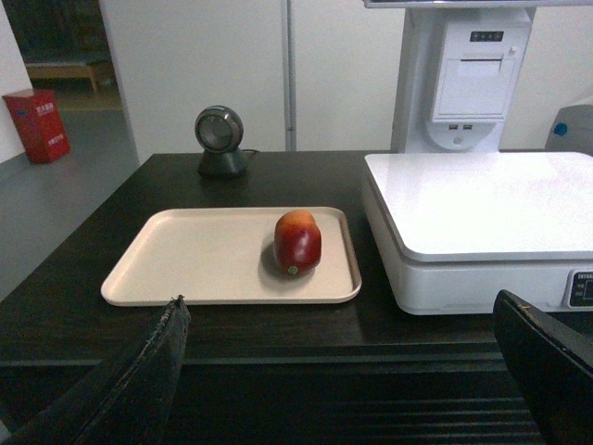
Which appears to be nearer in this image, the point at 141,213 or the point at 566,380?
the point at 566,380

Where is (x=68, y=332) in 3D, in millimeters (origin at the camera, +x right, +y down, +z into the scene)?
(-249, 107, 390)

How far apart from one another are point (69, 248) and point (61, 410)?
542 millimetres

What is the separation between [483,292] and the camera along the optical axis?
14.39 inches

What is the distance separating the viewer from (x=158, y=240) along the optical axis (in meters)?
0.54

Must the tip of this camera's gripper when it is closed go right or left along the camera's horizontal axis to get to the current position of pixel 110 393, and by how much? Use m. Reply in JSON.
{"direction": "left", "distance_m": 0.045}

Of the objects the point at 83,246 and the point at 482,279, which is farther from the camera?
the point at 83,246

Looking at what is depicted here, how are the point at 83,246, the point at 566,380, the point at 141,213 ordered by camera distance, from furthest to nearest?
the point at 141,213 > the point at 83,246 > the point at 566,380

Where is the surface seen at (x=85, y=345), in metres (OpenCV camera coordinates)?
(-0.222, 0.116, 0.375)

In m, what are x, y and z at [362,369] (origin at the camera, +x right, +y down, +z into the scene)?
(0.057, 0.139, 0.374)

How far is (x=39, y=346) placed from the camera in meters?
0.38

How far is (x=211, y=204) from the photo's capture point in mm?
643

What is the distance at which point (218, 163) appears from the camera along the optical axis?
729mm

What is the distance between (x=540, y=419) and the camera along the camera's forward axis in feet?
0.27

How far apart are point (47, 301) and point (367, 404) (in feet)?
1.24

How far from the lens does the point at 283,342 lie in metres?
0.37

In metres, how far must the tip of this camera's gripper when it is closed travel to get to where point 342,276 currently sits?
0.36

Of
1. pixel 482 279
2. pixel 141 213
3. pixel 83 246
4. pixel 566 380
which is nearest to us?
pixel 566 380

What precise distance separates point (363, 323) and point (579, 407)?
0.33 metres

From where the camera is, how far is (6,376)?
0.37 meters

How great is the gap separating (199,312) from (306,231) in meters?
0.15

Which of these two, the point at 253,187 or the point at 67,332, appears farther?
the point at 253,187

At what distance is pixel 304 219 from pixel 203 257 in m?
0.14

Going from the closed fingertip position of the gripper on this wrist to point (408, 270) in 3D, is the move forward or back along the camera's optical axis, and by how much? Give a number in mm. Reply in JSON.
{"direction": "forward", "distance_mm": 263}

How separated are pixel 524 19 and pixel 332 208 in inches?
15.26

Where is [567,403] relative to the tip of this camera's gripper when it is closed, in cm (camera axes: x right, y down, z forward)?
(4.4, 1.2, -2.5)

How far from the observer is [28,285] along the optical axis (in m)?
0.45
